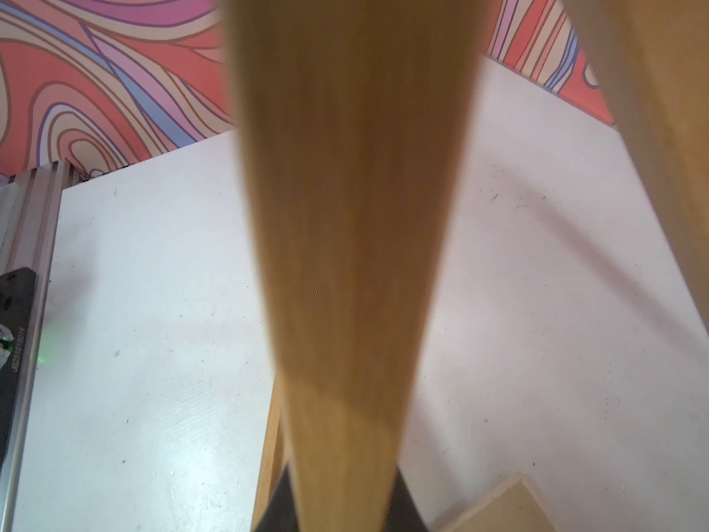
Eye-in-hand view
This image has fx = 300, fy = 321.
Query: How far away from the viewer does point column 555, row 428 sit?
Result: 22.4 cm
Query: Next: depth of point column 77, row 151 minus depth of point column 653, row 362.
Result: 20.2 cm
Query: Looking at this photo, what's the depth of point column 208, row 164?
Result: 41.9 cm
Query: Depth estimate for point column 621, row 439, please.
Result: 21.9 cm
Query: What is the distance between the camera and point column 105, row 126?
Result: 44.4 cm
